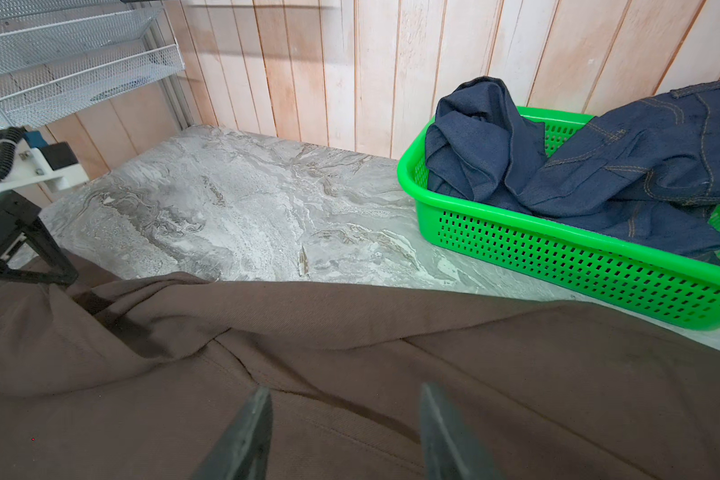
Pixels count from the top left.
**How much do the fingers need to go left or right to get in line with the green basket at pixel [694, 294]?**
right: 30.7 cm

**Forward distance along the tool axis, fingertips to the brown cloth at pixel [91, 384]?**
14.2 cm

**find the forward offset of the green basket from the fingertips along the approach axis**
14.5 cm

